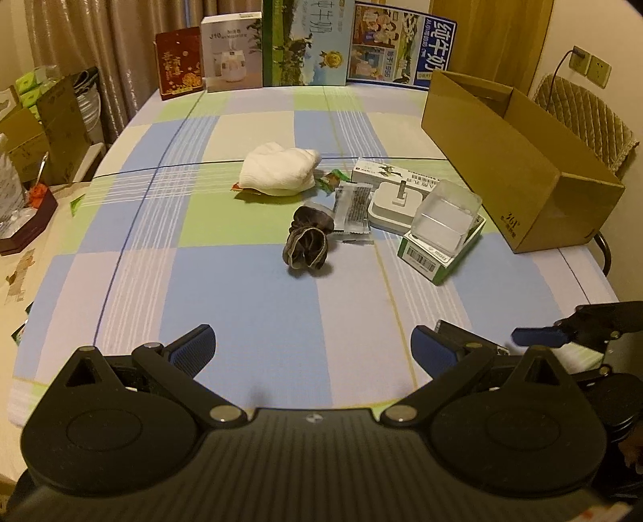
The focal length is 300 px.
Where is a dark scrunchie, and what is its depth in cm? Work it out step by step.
Position in the image: (308, 245)
Edge pixels: (300, 270), (316, 207)
Size in the image = √((316 - 300)² + (270 - 207)²) = 65 px
Physical size ≈ 6.2 cm
Depth = focal length · physical size / size in the image = 300 · 6.2 / 65 = 28.6 cm
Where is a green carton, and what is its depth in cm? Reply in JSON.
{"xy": [426, 257], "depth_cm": 28.6}
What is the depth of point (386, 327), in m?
0.261
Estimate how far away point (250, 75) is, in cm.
59.4
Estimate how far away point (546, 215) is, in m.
0.277
